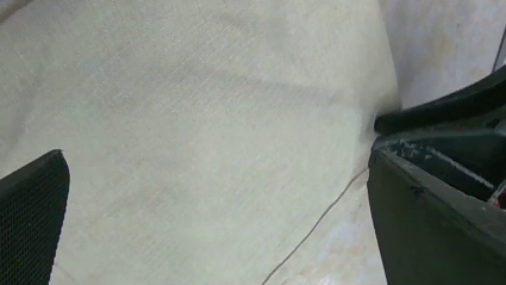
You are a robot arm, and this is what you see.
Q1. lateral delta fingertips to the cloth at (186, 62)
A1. 1.6 cm to the left.

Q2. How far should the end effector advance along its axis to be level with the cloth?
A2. 9.8 cm.

